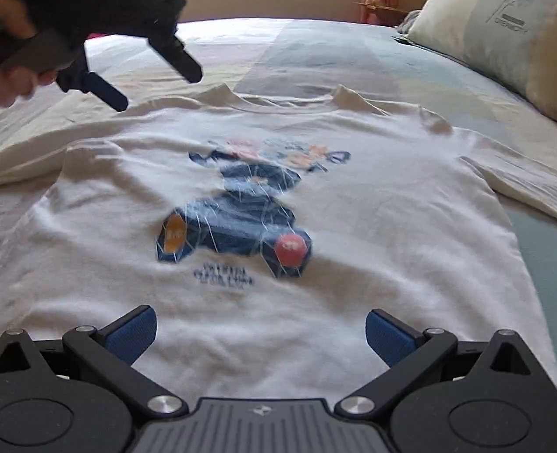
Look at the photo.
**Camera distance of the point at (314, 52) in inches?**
~24.5 inches

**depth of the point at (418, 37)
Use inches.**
~32.9 inches

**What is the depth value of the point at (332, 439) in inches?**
~1.9 inches

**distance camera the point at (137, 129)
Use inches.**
~13.6 inches

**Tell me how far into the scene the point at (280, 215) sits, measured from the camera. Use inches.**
~9.2 inches

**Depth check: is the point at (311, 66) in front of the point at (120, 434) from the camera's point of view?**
no

